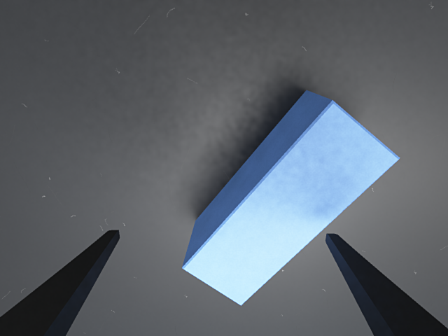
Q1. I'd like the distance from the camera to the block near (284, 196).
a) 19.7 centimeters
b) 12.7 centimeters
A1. b

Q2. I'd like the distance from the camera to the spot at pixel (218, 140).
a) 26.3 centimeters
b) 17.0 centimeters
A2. b

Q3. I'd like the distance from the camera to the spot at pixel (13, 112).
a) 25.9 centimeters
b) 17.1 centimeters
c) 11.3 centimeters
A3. b

